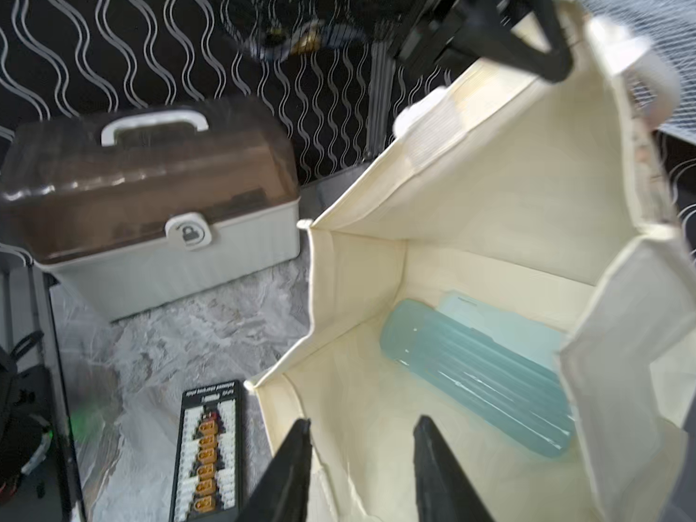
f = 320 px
From where the picture was taken, point 464,70 is about 0.197 meters away.
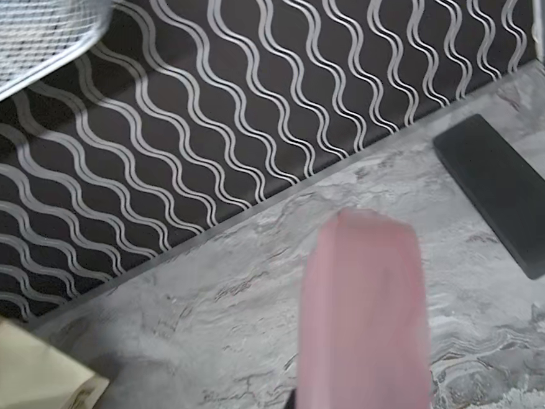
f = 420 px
From where the picture was taken, the black block at 509,194 is about 0.389 meters away.
